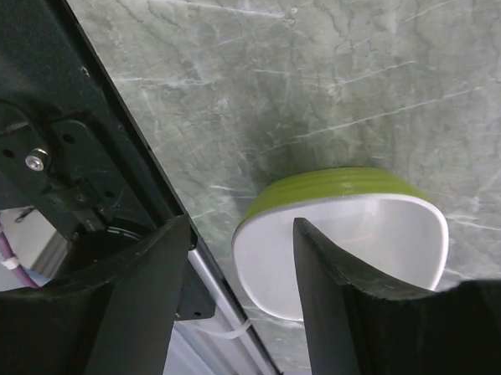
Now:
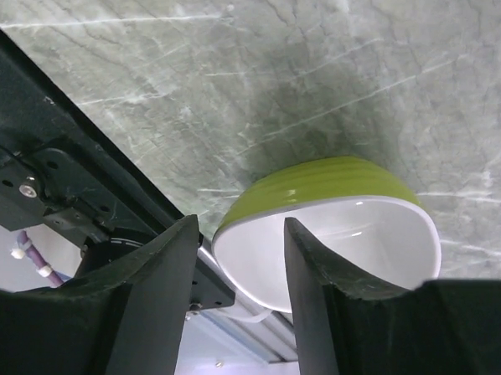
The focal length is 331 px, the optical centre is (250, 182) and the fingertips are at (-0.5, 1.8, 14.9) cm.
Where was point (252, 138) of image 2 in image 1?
[279, 139]
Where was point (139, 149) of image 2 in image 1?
[163, 135]
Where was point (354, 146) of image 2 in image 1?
[370, 158]
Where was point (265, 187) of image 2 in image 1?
[285, 186]
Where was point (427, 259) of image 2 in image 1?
[431, 267]
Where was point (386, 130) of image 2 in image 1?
[401, 147]
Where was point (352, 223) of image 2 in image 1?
[361, 228]
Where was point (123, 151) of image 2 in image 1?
[145, 135]
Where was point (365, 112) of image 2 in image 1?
[387, 127]
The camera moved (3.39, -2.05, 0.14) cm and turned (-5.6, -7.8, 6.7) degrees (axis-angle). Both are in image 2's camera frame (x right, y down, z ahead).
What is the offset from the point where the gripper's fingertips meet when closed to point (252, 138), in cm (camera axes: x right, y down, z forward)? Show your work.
In image 1: (279, 139)
Lens distortion: small
Without the rotation = (279, 139) rotated by (5.6, 7.8, -6.7) degrees = (319, 98)
Shift in x = 319 − 252 = 67 px
Pixels from centre = 319 − 250 = 69 px
Depth = (focal length × move right − pixels from centre × move ahead) / shift = (331 × 3.39 − 69 × 0.14) / 67 = (1122.09 − 9.66) / 67 = 1112.43 / 67 = 16.6 cm
Right of the camera = (x − centre x) × depth / focal length = (252 − 250) × 16.6 / 331 = 0.1 cm
Down from the camera = (y − centre y) × depth / focal length = (138 − 182) × 16.6 / 331 = -2.2 cm
Offset = (right, down, depth) − fingertips = (0.1, -2.2, 16.6) − (-0.5, 1.8, 14.9) = (0.6, -4.0, 1.7) cm
Between the fingers? no
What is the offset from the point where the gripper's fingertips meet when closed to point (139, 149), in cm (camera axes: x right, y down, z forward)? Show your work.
In image 1: (163, 135)
Lens distortion: small
Without the rotation = (163, 135) rotated by (5.6, 7.8, -6.7) degrees = (202, 111)
Shift in x = 202 − 139 = 63 px
Pixels from centre = 202 − 250 = -48 px
Depth = (focal length × move right − pixels from centre × move ahead) / shift = (331 × 3.39 − (-48) × 0.14) / 63 = (1122.09 − (-6.72)) / 63 = 1128.81 / 63 = 17.9 cm
Right of the camera = (x − centre x) × depth / focal length = (139 − 250) × 17.9 / 331 = -6.0 cm
Down from the camera = (y − centre y) × depth / focal length = (149 − 182) × 17.9 / 331 = -1.8 cm
Offset = (right, down, depth) − fingertips = (-6.0, -1.8, 17.9) − (-0.5, 1.8, 14.9) = (-5.5, -3.6, 3.0) cm
Between the fingers? no
